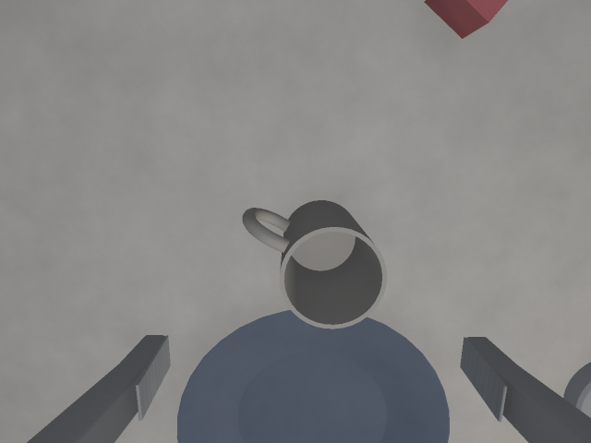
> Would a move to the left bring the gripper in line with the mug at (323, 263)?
no
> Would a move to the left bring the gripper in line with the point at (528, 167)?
no
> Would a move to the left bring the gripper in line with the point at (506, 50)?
no
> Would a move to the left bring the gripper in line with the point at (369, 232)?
no
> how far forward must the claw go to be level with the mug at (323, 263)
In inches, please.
8.3 inches
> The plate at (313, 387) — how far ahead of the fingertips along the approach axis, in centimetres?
20.7 centimetres
